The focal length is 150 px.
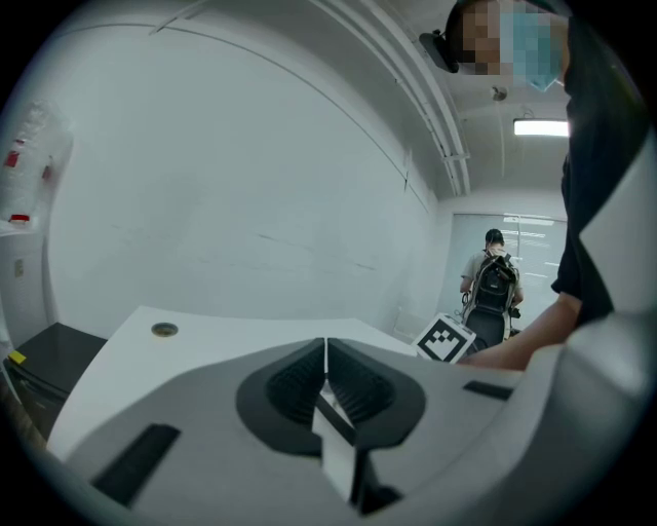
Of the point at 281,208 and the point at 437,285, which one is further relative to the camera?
the point at 437,285

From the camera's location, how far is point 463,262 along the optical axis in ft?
6.356

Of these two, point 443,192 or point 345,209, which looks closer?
point 345,209

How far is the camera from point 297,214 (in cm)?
82.0

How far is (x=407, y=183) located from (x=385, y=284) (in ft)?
3.813

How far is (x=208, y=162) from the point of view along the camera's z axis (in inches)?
20.33

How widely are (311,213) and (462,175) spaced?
8.250 feet

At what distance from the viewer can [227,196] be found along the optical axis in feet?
1.957

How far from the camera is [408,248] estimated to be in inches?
65.57

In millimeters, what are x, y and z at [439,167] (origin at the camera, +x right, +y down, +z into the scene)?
(2132, -1801, 2310)

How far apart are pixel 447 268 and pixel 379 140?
6.825 ft

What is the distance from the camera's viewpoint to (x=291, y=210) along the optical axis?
31.35 inches

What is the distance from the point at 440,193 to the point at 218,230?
10.572 feet

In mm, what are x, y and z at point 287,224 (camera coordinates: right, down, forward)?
(-213, -200, 794)

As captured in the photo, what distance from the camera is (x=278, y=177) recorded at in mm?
728

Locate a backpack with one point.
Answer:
(495,288)

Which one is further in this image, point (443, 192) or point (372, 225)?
point (443, 192)

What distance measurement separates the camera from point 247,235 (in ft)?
2.222
